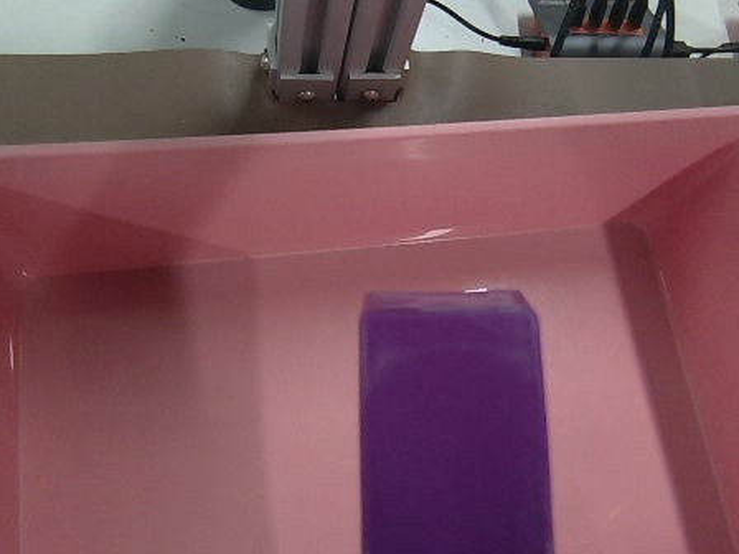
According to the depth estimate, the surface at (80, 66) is 377 millimetres from the camera.
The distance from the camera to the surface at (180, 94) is 380 millimetres.
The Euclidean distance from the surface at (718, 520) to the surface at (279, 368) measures 212 millimetres.
